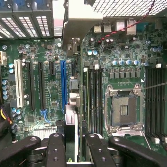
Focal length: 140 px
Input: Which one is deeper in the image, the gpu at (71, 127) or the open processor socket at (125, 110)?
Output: That would be the open processor socket.
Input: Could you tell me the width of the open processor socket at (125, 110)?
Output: 7.7 cm or so.
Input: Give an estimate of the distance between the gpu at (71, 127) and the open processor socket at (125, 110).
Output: Roughly 18.7 cm.
